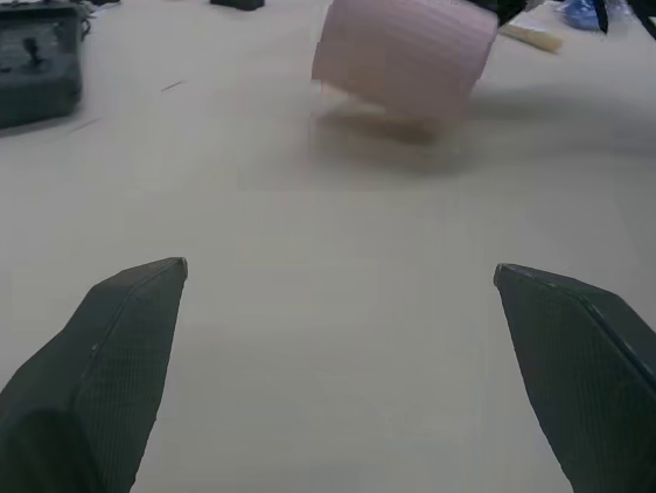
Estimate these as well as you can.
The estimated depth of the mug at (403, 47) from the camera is two hundred eighty millimetres.
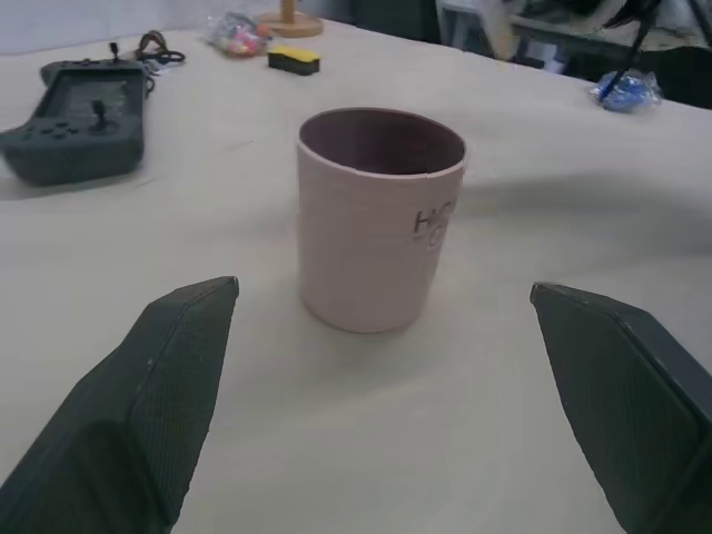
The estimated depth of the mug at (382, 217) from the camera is one hundred eighty-three millimetres.
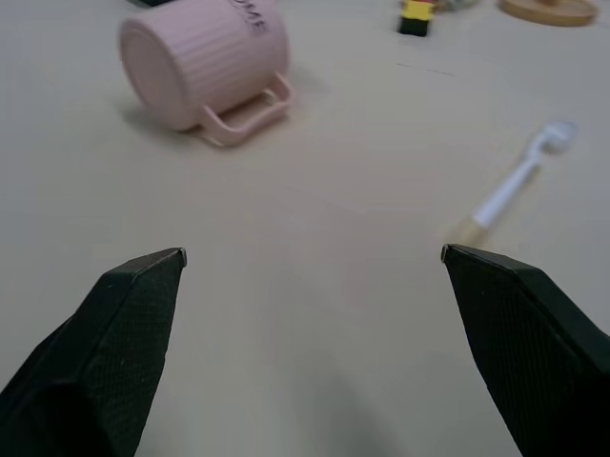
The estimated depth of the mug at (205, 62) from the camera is two hundred thirty millimetres.
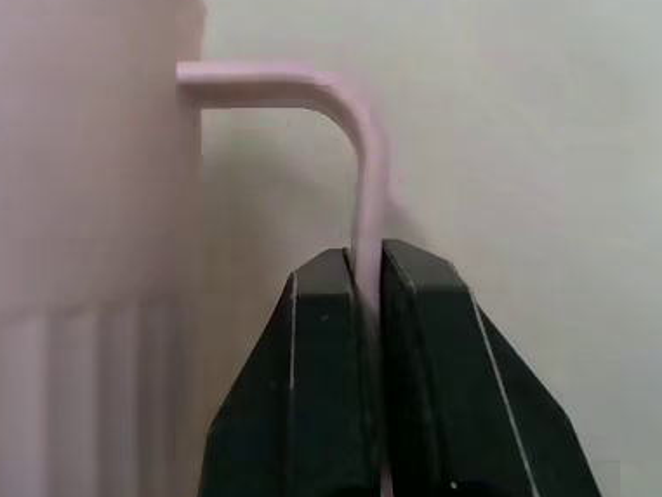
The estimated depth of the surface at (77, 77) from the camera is seventy-eight millimetres.
